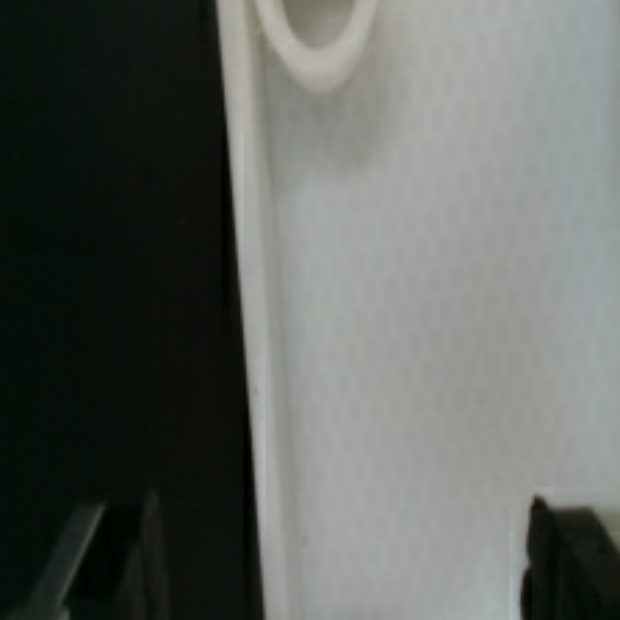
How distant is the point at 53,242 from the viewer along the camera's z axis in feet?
0.479

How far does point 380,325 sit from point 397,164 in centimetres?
2.9

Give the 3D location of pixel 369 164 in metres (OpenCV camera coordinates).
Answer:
(0.017, -0.025, 0.136)

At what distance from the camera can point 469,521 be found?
0.144 metres

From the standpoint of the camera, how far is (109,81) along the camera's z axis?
13.9 cm

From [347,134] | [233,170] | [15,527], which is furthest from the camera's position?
[15,527]

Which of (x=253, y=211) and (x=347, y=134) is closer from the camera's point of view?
(x=253, y=211)

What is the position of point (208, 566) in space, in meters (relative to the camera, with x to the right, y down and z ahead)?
(-0.037, 0.052, 0.154)

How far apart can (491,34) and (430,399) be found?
0.065m

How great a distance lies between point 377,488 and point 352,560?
0.017 meters

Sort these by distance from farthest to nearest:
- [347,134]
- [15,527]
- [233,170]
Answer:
[15,527] → [347,134] → [233,170]

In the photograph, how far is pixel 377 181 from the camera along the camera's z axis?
0.447 ft

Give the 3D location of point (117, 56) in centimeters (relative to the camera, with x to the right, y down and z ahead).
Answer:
(-6.2, -4.4, 13.8)

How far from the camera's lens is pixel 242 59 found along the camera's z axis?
0.367ft

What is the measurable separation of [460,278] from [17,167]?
145 mm

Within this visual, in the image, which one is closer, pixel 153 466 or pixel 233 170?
pixel 233 170

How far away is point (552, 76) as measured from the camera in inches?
5.13

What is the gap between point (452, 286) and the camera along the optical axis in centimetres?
13.8

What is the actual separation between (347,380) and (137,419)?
7.2 centimetres

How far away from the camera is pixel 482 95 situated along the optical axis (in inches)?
5.20

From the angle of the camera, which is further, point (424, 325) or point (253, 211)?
point (424, 325)

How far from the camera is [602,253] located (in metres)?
0.134

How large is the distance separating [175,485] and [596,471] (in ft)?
0.455
